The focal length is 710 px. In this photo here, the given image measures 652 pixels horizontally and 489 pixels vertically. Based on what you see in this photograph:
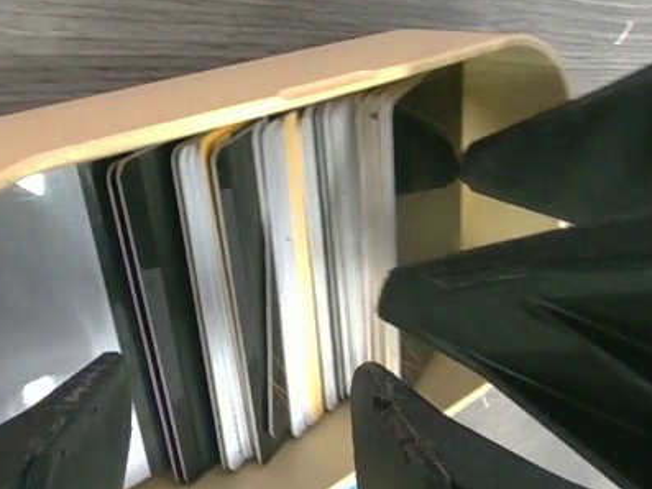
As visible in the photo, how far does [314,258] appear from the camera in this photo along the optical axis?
0.572ft

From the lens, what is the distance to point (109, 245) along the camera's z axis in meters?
0.145

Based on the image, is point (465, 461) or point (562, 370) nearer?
point (465, 461)

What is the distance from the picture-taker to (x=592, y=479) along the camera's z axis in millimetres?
431

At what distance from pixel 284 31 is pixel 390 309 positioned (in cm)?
7.4

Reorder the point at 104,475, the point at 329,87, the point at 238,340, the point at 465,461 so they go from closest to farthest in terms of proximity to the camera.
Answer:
the point at 465,461 → the point at 104,475 → the point at 329,87 → the point at 238,340

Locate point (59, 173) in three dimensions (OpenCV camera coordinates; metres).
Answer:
(-0.051, -0.014, 0.132)

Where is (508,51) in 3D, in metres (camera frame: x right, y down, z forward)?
(0.044, -0.047, 0.183)

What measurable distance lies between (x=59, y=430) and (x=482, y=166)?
14.0cm

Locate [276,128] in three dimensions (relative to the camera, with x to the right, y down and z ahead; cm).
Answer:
(-1.1, -2.5, 15.5)

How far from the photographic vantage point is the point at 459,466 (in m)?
0.087

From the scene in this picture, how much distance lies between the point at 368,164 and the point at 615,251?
67mm

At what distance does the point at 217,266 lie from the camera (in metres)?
0.155

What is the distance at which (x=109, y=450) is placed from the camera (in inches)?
4.70

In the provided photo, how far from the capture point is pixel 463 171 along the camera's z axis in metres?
0.207

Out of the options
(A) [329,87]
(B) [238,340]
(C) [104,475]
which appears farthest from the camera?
(B) [238,340]

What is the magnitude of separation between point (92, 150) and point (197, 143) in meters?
0.037

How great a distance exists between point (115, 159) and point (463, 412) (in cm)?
21.0

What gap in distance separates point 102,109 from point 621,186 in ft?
0.427

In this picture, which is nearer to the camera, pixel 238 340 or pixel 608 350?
pixel 608 350

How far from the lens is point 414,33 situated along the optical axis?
0.188 meters

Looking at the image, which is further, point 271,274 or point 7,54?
point 271,274

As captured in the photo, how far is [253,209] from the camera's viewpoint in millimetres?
157
